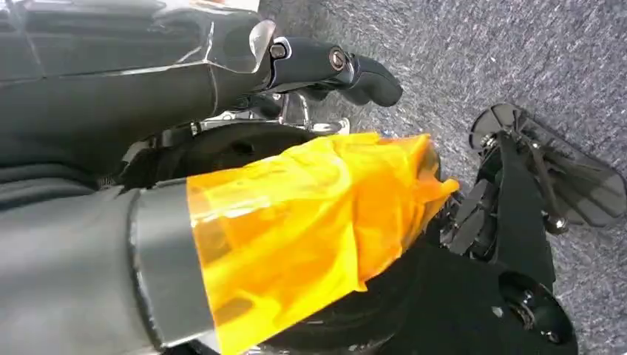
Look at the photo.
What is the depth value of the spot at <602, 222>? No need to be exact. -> about 19 inches
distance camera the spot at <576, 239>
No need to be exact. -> about 20 inches
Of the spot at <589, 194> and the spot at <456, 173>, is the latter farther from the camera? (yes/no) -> yes
